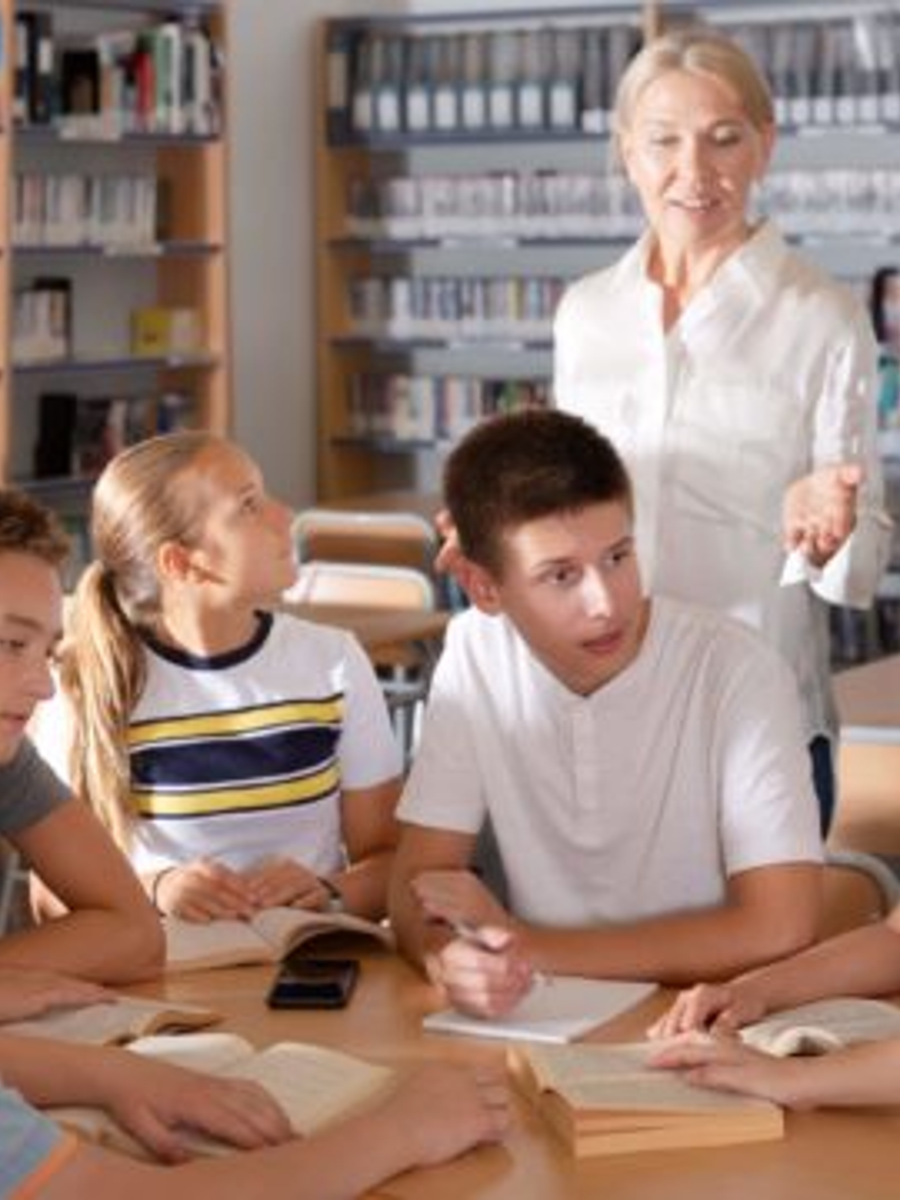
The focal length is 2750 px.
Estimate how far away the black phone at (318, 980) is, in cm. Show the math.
Edge pixels: (271, 984), (357, 984)
Real span across the view ~ 8.1 cm
Span in the image = 357 - 271 = 86 px
Depth = focal length * real span / span in the image = 2750 * 8.1 / 86 = 259.0 cm
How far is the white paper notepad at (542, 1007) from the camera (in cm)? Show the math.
Edge pixels: (423, 1027), (655, 986)
Real span across the view ~ 21.3 cm
Span in the image = sqrt((655 - 423)**2 + (1027 - 986)**2) = 236 px
Depth = focal length * real span / span in the image = 2750 * 21.3 / 236 = 248.2 cm
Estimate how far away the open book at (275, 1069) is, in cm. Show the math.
Edge pixels: (49, 1113), (394, 1075)
Real span across the view ~ 28.1 cm
Span in the image = sqrt((394 - 49)**2 + (1113 - 1075)**2) = 347 px
Depth = focal length * real span / span in the image = 2750 * 28.1 / 347 = 222.7 cm
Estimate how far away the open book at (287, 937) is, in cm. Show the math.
Edge pixels: (166, 946), (382, 925)
Real span across the view ~ 21.6 cm
Span in the image = sqrt((382 - 166)**2 + (946 - 925)**2) = 217 px
Depth = focal length * real span / span in the image = 2750 * 21.6 / 217 = 273.7 cm
